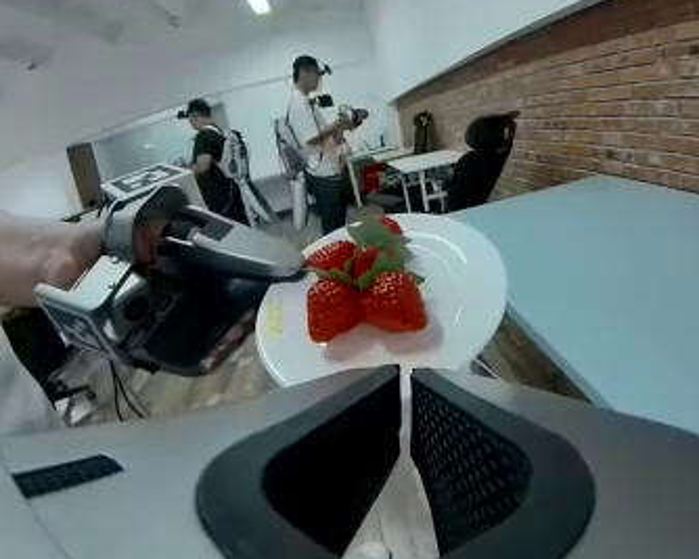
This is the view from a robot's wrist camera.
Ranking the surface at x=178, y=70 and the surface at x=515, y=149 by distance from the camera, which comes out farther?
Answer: The surface at x=178, y=70.
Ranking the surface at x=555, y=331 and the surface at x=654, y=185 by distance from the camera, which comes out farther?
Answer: The surface at x=654, y=185.
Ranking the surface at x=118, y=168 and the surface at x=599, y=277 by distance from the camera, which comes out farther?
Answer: The surface at x=118, y=168.
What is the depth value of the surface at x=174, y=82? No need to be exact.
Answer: 12 ft.
